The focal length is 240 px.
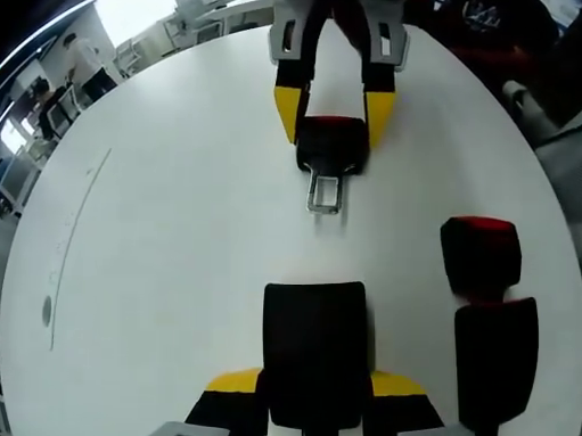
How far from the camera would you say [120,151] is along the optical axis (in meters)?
0.27

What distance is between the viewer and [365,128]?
16.2 centimetres

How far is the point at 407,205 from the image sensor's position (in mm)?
154

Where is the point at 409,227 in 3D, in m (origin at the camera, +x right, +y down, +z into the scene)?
(0.078, 0.004, 0.146)

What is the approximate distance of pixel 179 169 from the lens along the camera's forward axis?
21.4cm

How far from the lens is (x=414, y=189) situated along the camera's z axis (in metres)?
0.16

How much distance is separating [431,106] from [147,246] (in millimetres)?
303

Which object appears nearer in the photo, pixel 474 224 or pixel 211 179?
pixel 474 224

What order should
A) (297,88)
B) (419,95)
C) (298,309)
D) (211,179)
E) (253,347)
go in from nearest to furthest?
(298,309) → (253,347) → (297,88) → (211,179) → (419,95)

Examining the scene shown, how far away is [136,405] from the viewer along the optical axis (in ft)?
0.37

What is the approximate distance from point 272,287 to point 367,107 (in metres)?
0.13

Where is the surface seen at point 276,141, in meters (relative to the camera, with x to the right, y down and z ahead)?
(-0.014, -0.067, 0.205)

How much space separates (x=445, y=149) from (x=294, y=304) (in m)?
0.18

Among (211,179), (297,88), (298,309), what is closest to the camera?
(298,309)

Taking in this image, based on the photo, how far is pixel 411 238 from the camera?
0.464 feet

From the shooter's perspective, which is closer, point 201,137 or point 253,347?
point 253,347

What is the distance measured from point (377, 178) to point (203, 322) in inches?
6.20

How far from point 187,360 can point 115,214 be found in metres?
0.17

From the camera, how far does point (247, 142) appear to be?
211 millimetres

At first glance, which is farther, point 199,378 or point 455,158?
point 455,158

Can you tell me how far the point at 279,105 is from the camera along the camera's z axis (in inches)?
6.56

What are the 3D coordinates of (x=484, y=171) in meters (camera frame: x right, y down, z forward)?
(0.165, -0.049, 0.159)

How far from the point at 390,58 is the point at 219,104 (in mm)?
201
